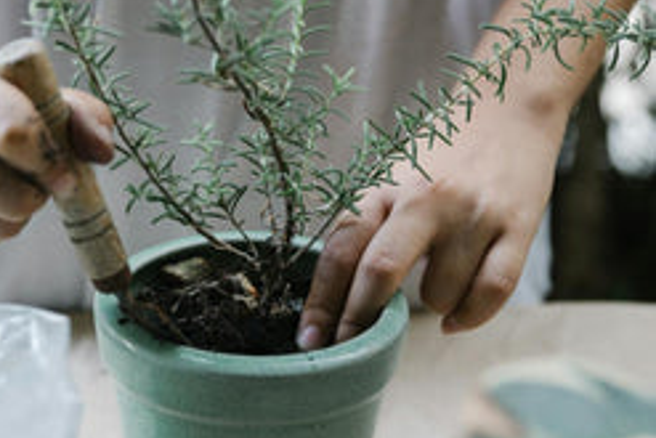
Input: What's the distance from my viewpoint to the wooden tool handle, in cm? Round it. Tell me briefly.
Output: Around 70 cm.
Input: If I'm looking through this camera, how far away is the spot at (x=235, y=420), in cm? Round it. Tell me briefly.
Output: The camera is 74 cm from the spot at (x=235, y=420).
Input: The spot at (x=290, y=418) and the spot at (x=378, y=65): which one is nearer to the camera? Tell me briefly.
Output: The spot at (x=290, y=418), it seems.
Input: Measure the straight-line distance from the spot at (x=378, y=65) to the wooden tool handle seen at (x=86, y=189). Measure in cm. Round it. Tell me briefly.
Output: 38 cm or so.
